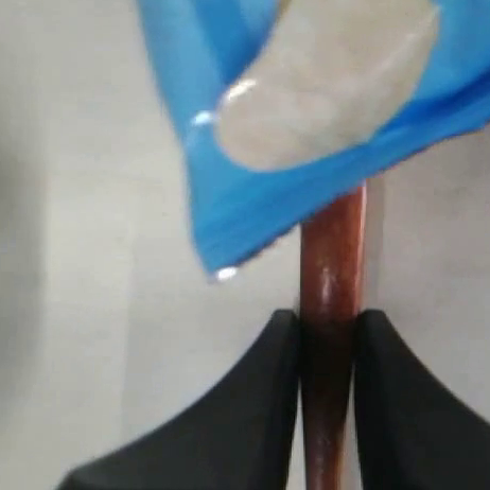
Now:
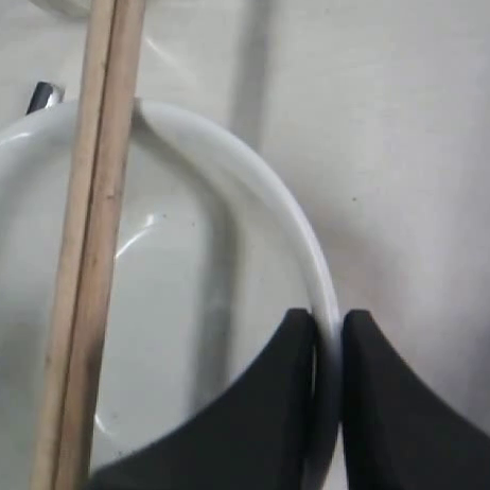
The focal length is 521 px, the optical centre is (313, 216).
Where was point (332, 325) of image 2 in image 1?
moved
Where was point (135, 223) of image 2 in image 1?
out of view
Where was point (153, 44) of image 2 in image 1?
out of view
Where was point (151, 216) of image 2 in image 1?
out of view
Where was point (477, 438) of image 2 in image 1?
on the gripper
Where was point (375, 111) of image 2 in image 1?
out of view
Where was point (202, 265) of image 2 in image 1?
out of view
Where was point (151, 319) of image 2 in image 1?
out of view
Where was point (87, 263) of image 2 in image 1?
out of view
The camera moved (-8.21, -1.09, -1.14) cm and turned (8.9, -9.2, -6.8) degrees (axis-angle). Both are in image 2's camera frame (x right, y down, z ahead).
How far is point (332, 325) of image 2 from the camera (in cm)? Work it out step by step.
Same point in image 1: it moved, so can't triangulate
Depth ≈ 11.3 cm
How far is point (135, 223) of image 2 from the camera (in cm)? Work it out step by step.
Same point in image 1: out of view, so can't triangulate
Depth ≈ 17.3 cm
